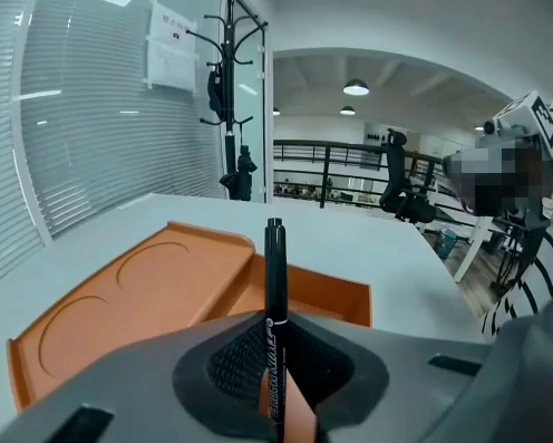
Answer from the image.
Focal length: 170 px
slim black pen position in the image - (273, 300)
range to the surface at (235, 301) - 18.4 cm
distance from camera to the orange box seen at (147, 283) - 12.9 cm
